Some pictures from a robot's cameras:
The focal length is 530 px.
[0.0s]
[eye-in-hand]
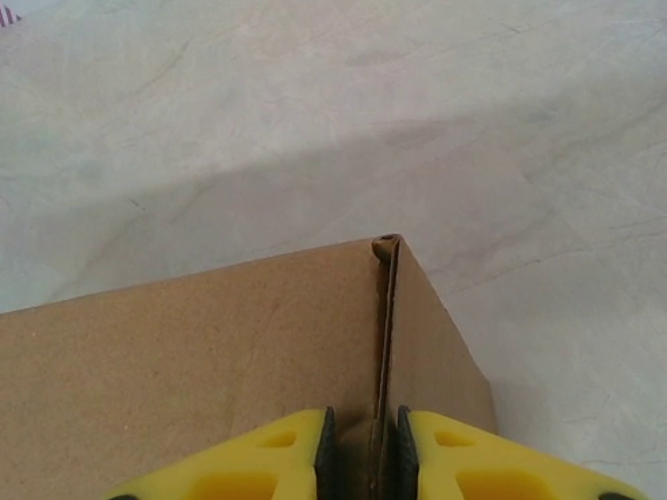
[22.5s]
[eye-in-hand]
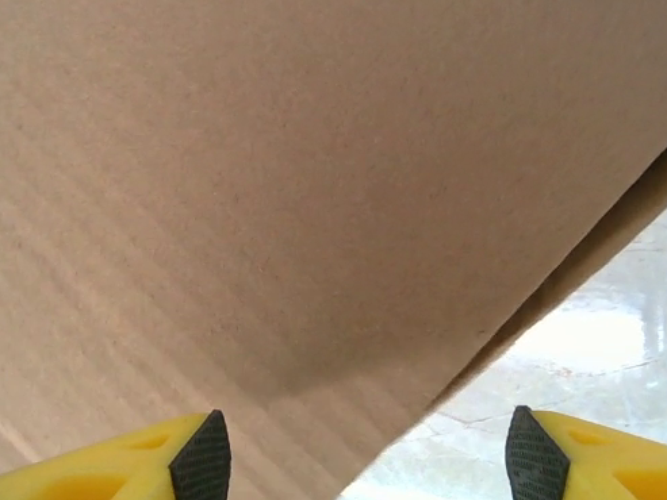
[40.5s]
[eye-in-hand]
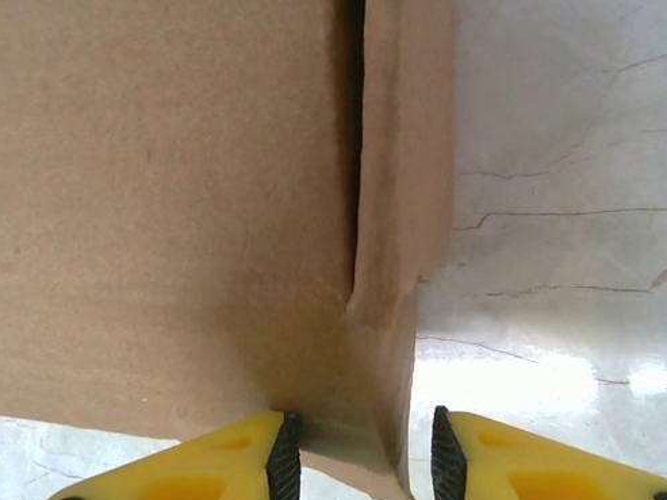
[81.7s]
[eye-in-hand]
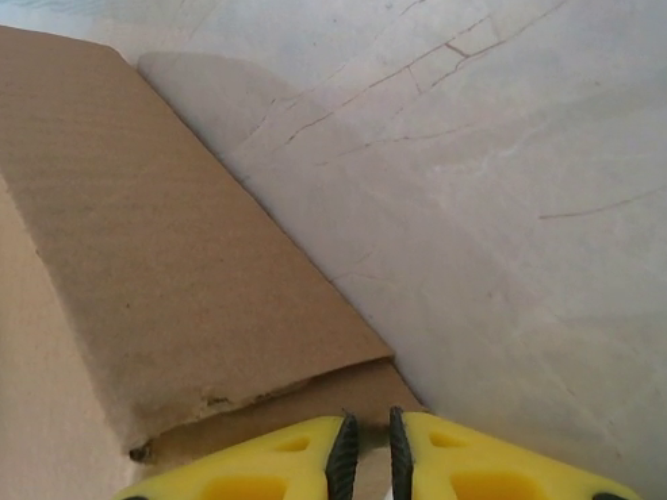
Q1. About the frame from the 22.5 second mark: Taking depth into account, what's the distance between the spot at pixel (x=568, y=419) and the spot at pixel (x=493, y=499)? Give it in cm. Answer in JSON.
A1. {"result_cm": 14.4}

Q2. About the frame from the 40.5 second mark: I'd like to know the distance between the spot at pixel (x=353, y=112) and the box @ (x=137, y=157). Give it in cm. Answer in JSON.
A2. {"result_cm": 4.2}

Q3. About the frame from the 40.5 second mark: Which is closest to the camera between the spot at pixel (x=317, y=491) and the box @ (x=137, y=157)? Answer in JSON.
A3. {"result": "box @ (x=137, y=157)"}

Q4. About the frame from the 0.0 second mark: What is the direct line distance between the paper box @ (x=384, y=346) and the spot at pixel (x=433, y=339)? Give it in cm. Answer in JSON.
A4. {"result_cm": 3.5}

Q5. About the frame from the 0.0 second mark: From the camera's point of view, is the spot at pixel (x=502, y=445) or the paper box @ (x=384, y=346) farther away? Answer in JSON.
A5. {"result": "paper box @ (x=384, y=346)"}

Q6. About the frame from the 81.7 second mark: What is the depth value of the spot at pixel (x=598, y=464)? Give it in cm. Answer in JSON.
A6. {"result_cm": 7.6}

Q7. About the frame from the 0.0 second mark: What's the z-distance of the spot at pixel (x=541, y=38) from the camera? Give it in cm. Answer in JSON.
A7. {"result_cm": 28.2}

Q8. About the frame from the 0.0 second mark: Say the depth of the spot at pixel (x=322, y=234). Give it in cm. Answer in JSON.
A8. {"result_cm": 30.3}

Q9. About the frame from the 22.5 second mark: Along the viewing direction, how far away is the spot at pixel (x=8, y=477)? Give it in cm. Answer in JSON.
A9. {"result_cm": 7.0}

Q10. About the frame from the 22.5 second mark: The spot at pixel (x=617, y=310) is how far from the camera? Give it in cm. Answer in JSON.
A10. {"result_cm": 15.9}

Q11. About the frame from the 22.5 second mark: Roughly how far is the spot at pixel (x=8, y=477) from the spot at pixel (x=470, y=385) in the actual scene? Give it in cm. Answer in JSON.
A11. {"result_cm": 15.4}

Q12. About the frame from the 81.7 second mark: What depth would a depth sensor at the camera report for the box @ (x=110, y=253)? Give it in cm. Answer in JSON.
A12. {"result_cm": 10.5}

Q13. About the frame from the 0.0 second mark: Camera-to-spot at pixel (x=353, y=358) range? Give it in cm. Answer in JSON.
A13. {"result_cm": 9.8}

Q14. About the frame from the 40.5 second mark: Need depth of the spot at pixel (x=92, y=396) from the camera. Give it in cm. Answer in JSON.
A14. {"result_cm": 12.4}

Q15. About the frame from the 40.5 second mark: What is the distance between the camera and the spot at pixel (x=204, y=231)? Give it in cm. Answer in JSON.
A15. {"result_cm": 9.5}

